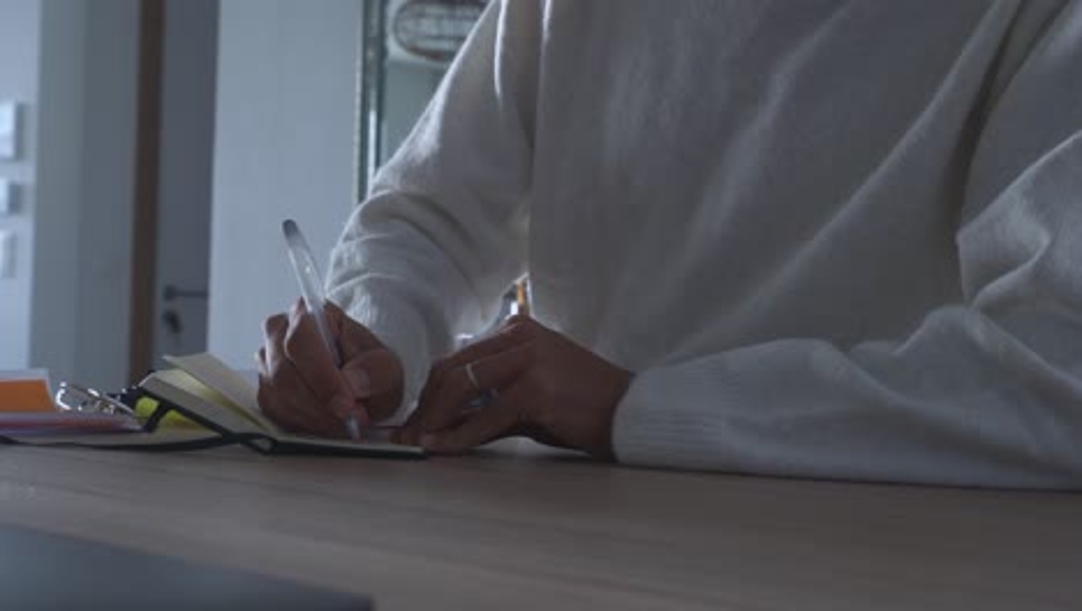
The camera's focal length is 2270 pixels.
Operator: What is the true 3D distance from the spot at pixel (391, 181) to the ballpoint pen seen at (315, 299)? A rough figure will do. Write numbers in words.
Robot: thirty-five centimetres
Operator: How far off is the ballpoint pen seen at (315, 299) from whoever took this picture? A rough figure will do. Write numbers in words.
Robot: one hundred thirty-seven centimetres
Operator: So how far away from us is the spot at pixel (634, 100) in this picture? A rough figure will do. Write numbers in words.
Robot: one hundred sixty-two centimetres
